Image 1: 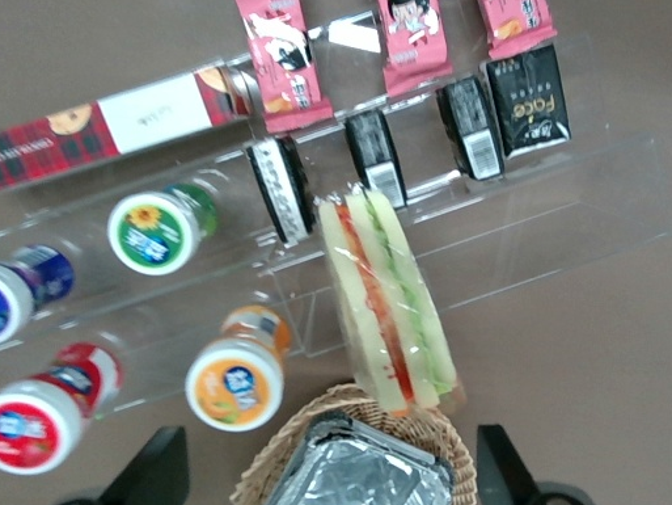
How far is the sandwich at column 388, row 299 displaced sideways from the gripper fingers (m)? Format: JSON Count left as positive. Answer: {"left_m": -0.021}
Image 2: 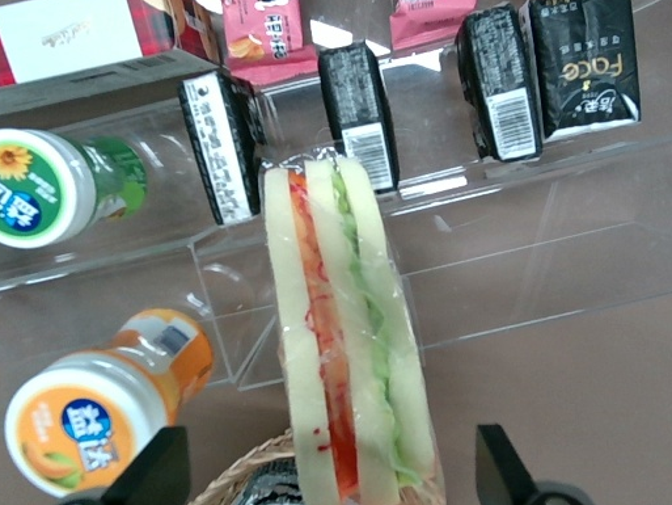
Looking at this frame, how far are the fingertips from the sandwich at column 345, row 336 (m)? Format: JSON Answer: {"value_m": 0.041}
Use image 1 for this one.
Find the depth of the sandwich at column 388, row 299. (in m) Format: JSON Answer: {"value_m": 0.306}
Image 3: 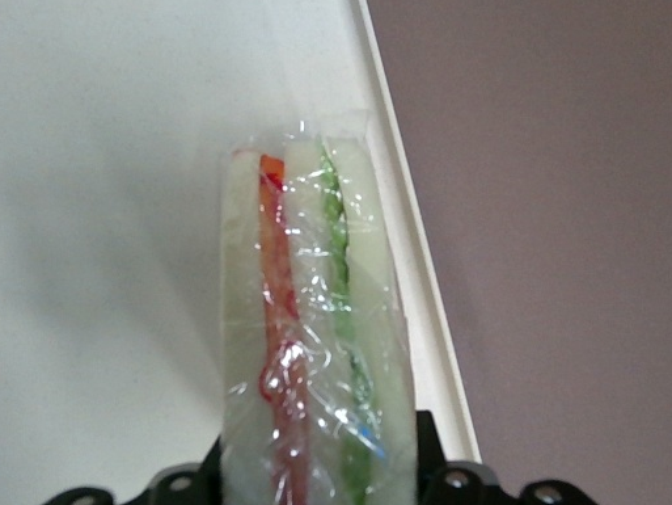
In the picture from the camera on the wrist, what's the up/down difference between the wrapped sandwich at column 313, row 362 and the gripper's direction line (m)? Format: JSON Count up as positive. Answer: {"up_m": 0.032}
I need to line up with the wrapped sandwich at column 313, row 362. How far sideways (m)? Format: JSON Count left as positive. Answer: {"left_m": 0.003}
